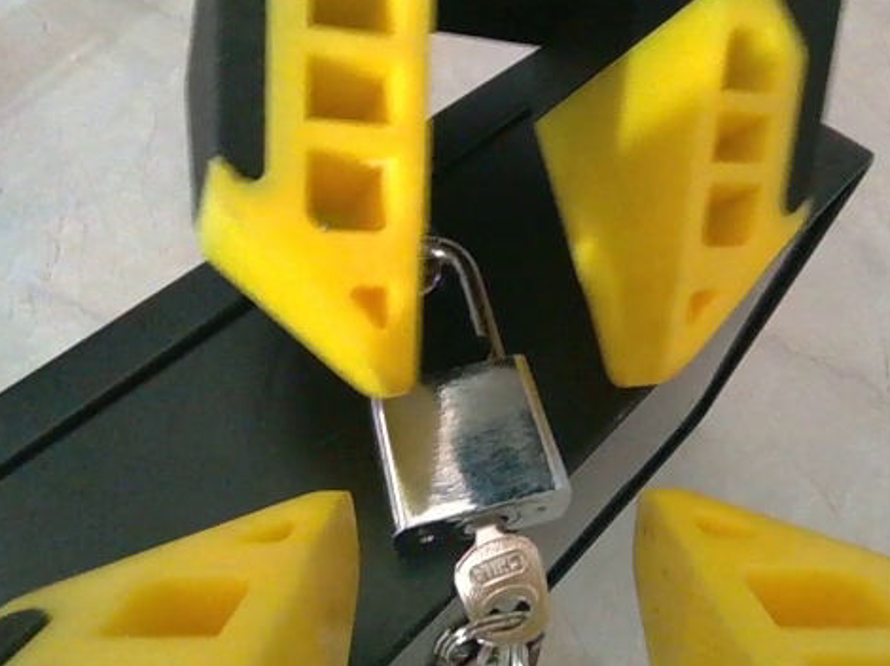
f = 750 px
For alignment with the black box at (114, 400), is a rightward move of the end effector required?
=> No.
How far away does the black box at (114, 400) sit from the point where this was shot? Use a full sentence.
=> The estimated depth of the black box at (114, 400) from the camera is 13.9 cm.
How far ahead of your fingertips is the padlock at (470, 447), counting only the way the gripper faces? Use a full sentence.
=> The padlock at (470, 447) lies ahead of the gripper tips, along the gripper axis, by 2.2 cm.
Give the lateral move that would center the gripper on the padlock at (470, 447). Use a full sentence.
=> Measured left/right from the fingertips, the padlock at (470, 447) sits 0.4 cm to the left.
